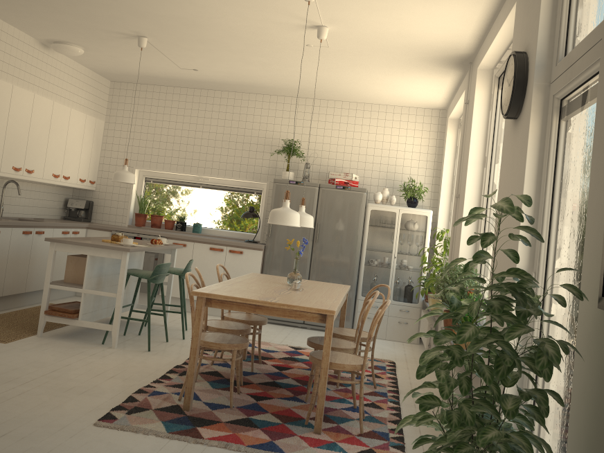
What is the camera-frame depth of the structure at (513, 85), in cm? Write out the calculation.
Opposite edges: (519, 51), (509, 118)
True span across the view ~ 37.1 cm
Span in pixels = sqrt((519 - 509)**2 + (118 - 51)**2) = 68 px
Focal length ~ 610 px
Depth = focal length * true span / span in pixels = 610 * 37.1 / 68 = 332.8 cm
